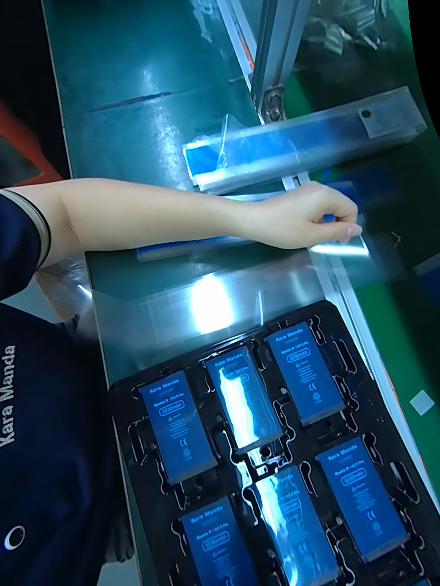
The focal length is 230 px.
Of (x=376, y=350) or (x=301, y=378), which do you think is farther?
(x=376, y=350)

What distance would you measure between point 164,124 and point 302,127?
8.11 inches

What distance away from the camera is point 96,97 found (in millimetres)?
364

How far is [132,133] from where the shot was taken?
353 millimetres

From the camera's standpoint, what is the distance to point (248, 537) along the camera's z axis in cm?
18.8

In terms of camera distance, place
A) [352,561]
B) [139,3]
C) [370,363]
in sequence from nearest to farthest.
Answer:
[352,561]
[370,363]
[139,3]

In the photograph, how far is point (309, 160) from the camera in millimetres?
320

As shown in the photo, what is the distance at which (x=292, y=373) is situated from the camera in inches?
8.38

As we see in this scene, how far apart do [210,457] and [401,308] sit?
0.298m

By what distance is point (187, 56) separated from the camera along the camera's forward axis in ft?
1.245

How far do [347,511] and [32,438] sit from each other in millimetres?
269

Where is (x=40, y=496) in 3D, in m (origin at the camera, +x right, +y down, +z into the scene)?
(-0.144, 0.164, 0.183)

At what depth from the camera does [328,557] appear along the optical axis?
186 millimetres

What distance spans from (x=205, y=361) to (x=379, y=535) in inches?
7.86

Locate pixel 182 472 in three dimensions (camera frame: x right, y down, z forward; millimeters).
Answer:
(-32, 156, 197)

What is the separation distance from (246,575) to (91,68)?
26.17 inches

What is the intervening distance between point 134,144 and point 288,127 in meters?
0.231

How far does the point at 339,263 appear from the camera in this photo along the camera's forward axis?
11.81 inches

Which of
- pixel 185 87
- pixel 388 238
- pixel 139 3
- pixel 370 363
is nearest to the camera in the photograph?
pixel 370 363

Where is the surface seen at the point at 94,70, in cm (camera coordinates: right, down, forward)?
(-20.5, -36.3, 37.2)

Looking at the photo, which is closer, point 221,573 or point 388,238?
point 221,573

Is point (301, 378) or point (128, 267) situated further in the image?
point (128, 267)

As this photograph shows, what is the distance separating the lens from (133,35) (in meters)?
0.382
